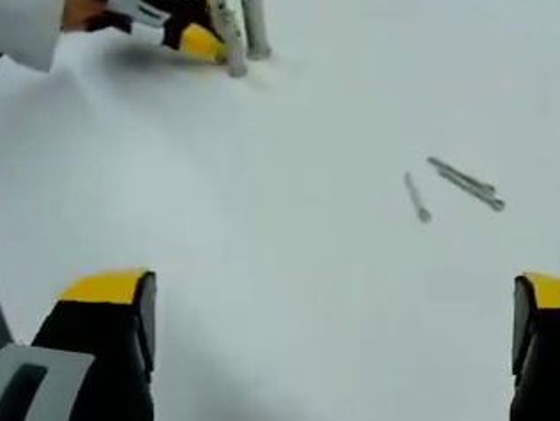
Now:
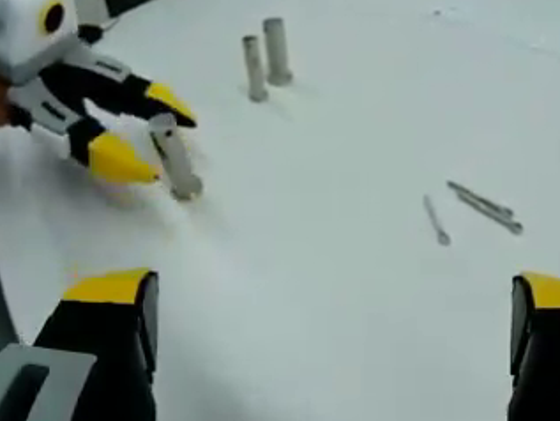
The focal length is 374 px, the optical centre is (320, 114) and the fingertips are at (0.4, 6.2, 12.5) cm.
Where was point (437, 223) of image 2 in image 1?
[417, 200]
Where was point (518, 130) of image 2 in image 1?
[501, 105]
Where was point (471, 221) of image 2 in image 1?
[451, 197]
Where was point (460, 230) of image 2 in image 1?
[440, 207]
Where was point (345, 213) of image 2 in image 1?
[325, 191]
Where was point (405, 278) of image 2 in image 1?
[386, 257]
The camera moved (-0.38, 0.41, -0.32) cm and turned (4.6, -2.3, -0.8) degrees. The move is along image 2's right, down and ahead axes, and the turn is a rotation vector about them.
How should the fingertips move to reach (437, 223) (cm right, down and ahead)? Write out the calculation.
In image 1: (417, 200)
Lens distortion: too large to triangulate
Estimated depth ≈ 22.4 cm
Right of the camera ≈ 7.4 cm
Down from the camera ≈ 7.0 cm
From the fingertips = (right, down, depth) - fingertips = (7.4, 7.0, 22.4) - (0.4, 6.2, 12.5) = (7.0, 0.8, 9.9) cm
If I closed now, would that point be between the fingertips? no
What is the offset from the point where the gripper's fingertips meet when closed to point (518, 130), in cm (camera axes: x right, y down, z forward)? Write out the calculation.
In image 1: (501, 105)
Lens distortion: too large to triangulate
Estimated depth ≈ 29.1 cm
Right of the camera ≈ 17.1 cm
Down from the camera ≈ 1.4 cm
From the fingertips = (right, down, depth) - fingertips = (17.1, 1.4, 29.1) - (0.4, 6.2, 12.5) = (16.7, -4.8, 16.6) cm
If I closed now, would that point be between the fingertips? no
